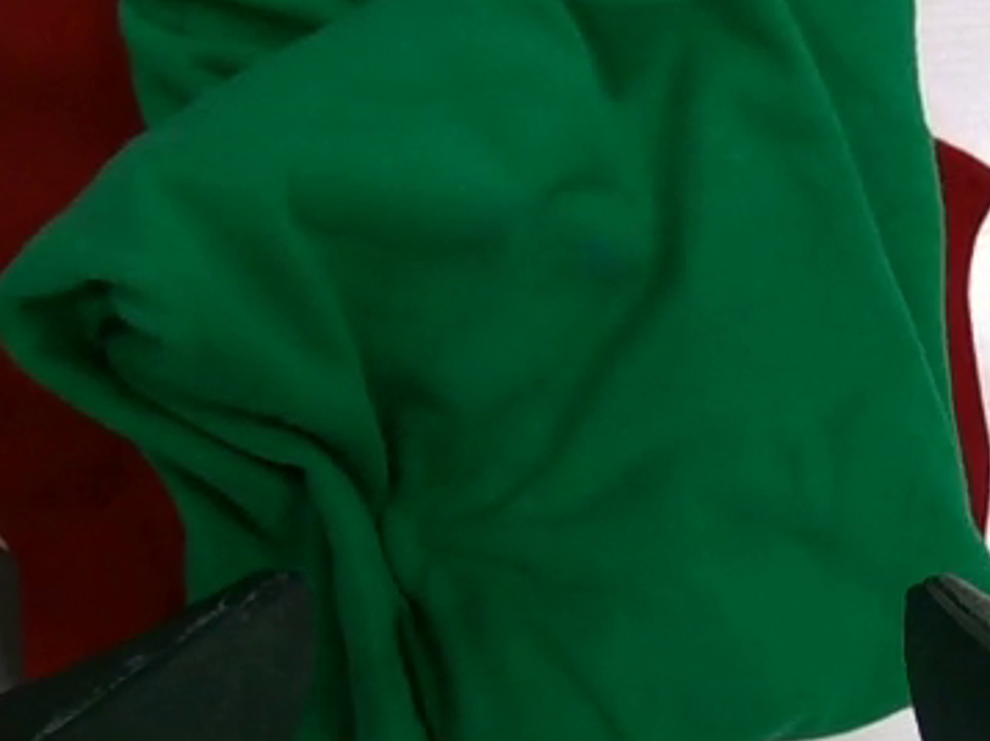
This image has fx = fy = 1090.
For alignment with the bright green cloth t-shirt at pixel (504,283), what lateral step should the arm take, in meters? Round it.
left by 0.02
How far into the scene is the bright green cloth t-shirt, counting from the camera, in meters? Round it. Number only.
0.20
